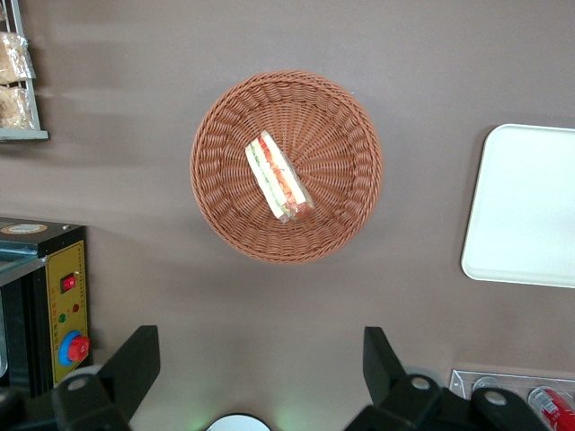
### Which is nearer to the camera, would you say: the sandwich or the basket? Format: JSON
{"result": "sandwich"}

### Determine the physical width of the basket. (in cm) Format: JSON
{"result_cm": 29.3}

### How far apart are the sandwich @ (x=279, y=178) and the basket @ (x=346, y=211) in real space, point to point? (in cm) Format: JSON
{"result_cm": 14.0}

